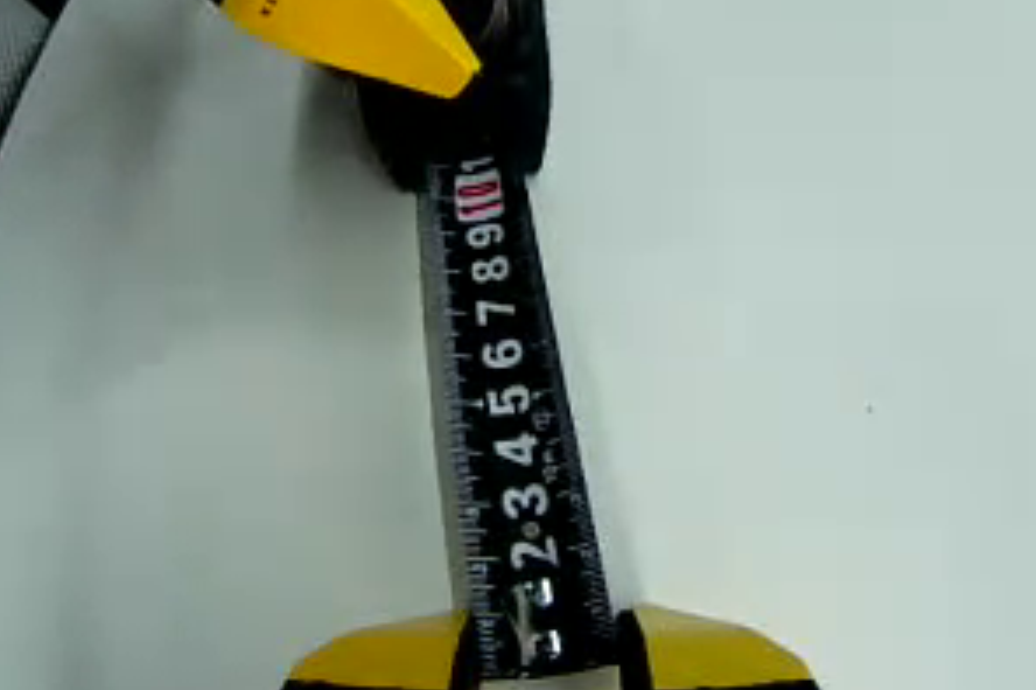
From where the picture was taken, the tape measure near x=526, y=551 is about 115 millimeters away.
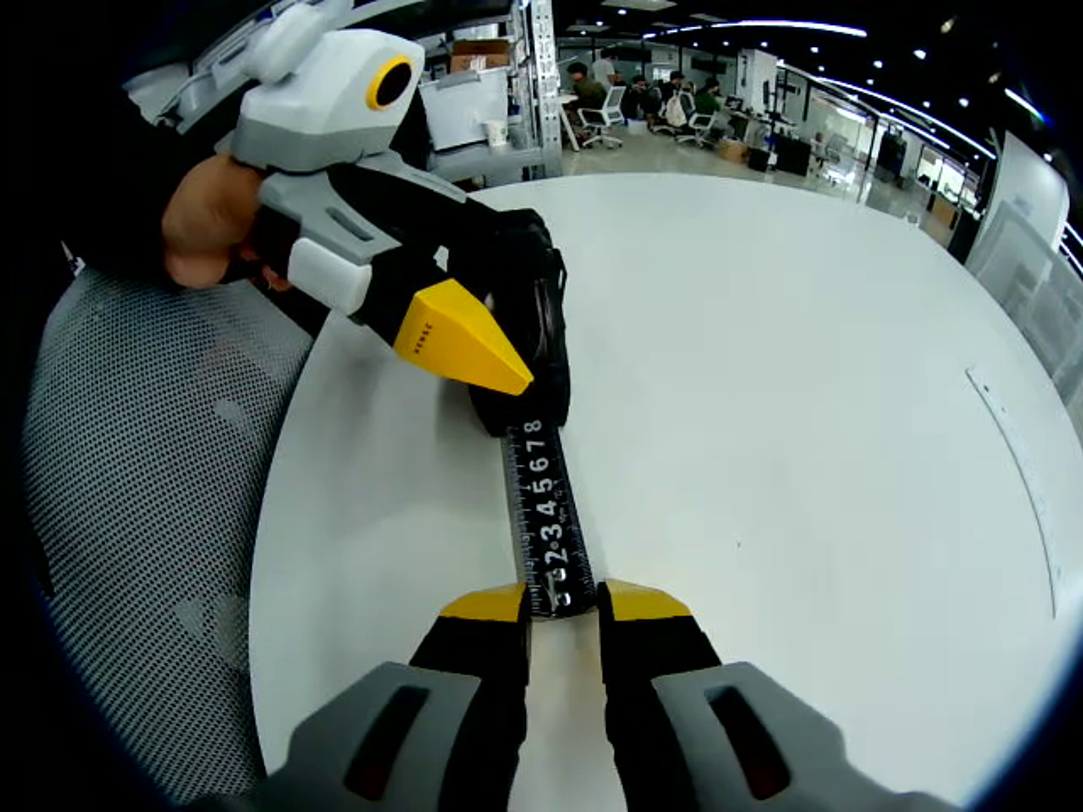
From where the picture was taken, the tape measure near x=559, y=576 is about 112 millimeters away.
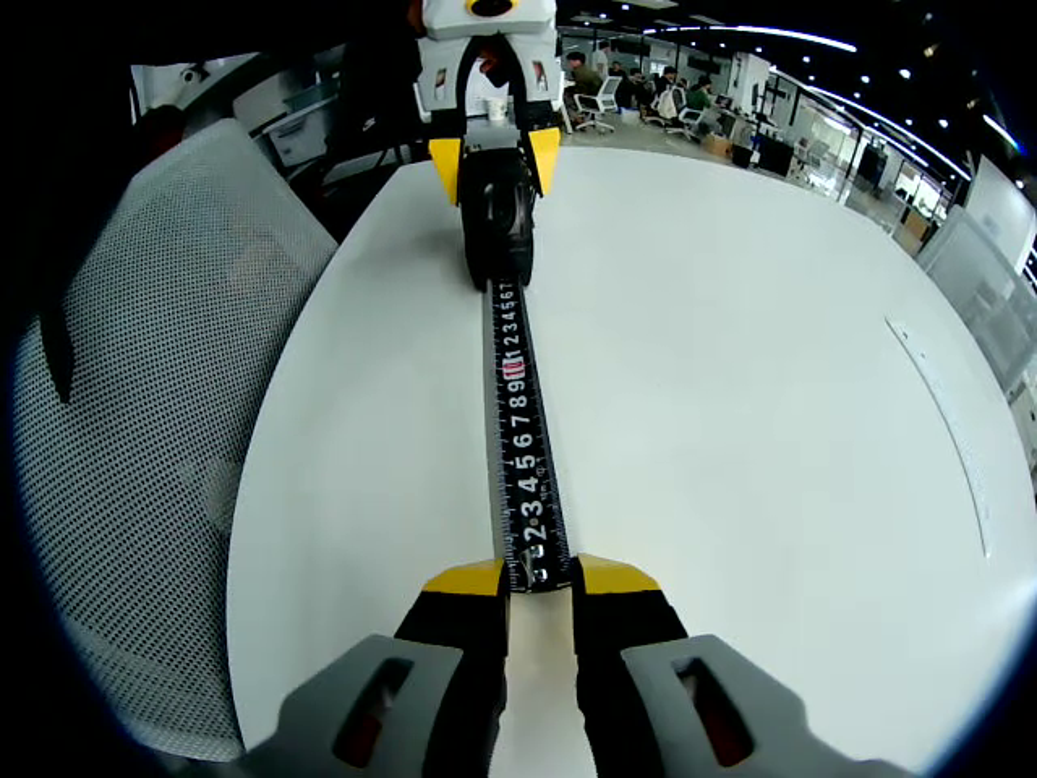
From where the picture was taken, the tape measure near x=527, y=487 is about 132 millimeters away.
